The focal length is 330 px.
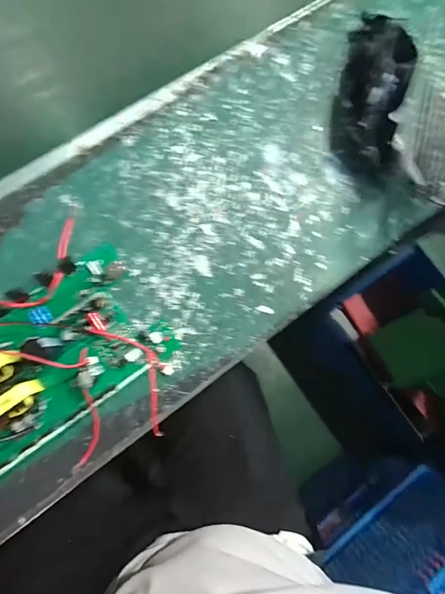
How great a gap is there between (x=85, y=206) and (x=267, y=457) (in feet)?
1.408

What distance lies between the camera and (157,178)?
0.357 meters

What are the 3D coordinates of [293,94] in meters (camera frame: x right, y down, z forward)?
(0.082, -0.236, 0.390)

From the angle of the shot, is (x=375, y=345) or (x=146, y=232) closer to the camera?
(x=146, y=232)

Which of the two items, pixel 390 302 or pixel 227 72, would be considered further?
pixel 390 302

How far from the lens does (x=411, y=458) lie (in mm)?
936

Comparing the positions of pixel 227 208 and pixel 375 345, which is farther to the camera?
pixel 375 345

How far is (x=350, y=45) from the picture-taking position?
0.404 meters

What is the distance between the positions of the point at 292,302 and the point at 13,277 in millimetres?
288

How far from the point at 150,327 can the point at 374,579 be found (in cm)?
70.8

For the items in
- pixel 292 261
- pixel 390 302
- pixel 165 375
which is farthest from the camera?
pixel 390 302

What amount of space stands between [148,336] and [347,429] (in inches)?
38.21

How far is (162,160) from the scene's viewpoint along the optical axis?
35.9 cm

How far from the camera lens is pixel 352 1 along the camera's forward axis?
41.3 centimetres

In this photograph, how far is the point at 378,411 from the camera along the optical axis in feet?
3.297

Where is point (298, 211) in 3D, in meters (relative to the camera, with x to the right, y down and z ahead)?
(0.085, -0.095, 0.374)

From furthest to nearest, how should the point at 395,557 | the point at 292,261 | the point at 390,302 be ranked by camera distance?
the point at 390,302, the point at 395,557, the point at 292,261

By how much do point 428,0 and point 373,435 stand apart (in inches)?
39.74

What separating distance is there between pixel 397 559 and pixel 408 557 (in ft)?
0.075

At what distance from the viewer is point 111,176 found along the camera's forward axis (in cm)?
35.1

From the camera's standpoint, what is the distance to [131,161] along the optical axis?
35.6 cm

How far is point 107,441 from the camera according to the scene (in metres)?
0.324

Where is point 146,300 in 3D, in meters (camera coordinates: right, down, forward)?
(-0.078, 0.003, 0.344)
